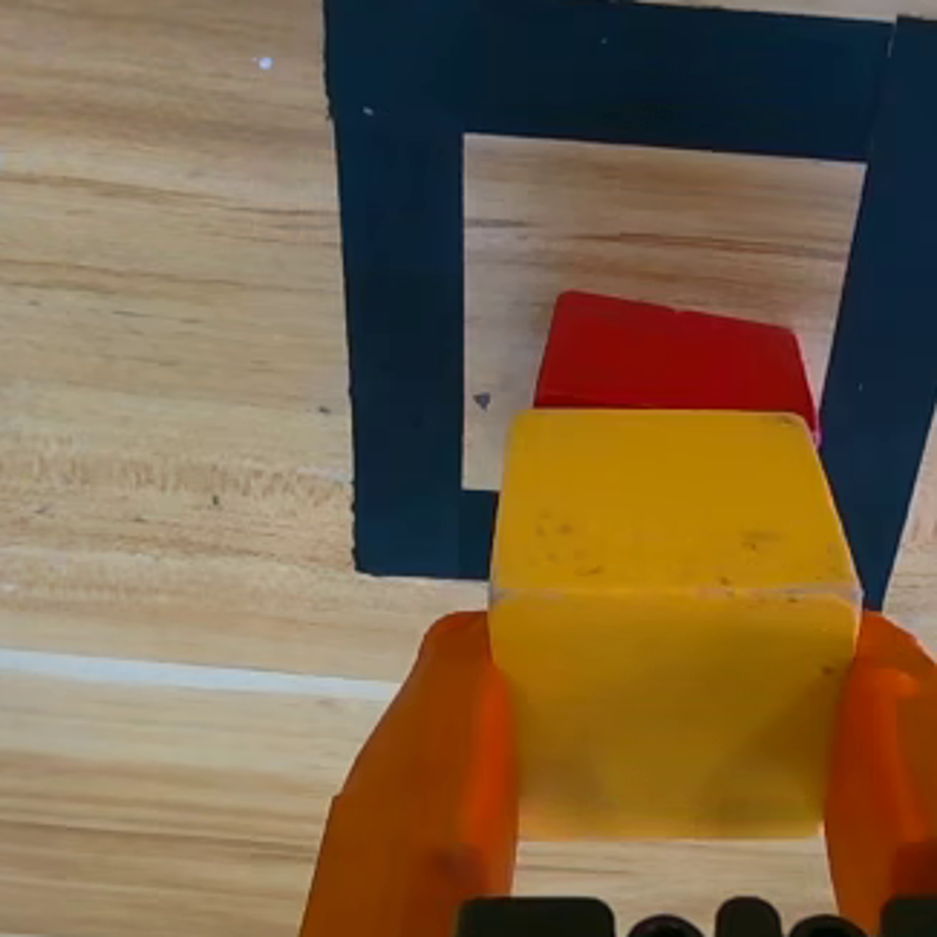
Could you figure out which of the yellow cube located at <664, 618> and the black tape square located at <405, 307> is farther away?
the black tape square
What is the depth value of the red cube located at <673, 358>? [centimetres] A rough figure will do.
18 centimetres
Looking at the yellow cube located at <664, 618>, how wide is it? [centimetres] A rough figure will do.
4 centimetres
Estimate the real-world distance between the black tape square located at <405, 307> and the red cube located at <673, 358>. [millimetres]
47 millimetres
